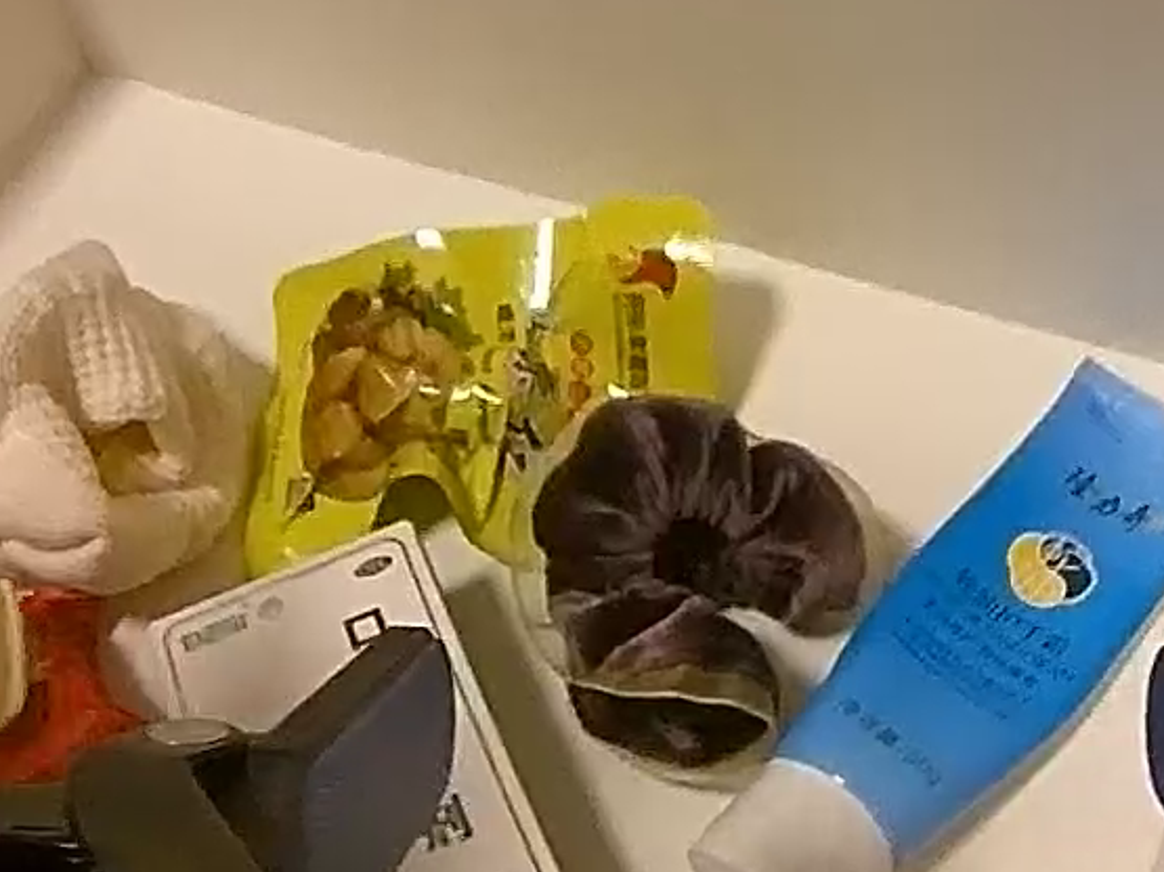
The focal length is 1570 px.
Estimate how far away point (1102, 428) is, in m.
0.326
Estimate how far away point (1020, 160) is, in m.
0.309
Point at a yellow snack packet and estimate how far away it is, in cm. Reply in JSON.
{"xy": [439, 361], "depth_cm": 32.6}
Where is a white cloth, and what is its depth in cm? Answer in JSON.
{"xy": [76, 458], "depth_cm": 27.5}
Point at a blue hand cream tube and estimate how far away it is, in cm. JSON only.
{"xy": [1055, 560], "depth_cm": 30.3}
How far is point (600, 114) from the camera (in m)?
0.350
